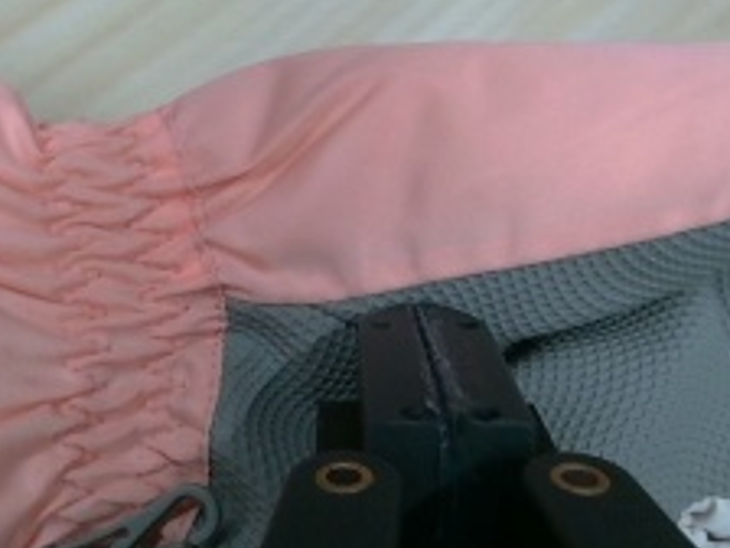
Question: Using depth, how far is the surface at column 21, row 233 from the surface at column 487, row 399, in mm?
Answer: The Euclidean distance from the surface at column 21, row 233 to the surface at column 487, row 399 measures 94 millimetres.

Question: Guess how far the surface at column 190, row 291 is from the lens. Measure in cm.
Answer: Seen from the camera, the surface at column 190, row 291 lies at a depth of 13.1 centimetres.

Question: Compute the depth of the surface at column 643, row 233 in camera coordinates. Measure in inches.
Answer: From the viewpoint of this photo, the surface at column 643, row 233 is 4.6 inches away.

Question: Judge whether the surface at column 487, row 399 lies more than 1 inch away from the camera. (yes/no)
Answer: yes

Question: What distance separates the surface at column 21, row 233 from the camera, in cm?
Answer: Measured from the camera, the surface at column 21, row 233 is 13.0 centimetres away.

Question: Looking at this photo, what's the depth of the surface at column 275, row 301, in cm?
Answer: The depth of the surface at column 275, row 301 is 12.6 centimetres.

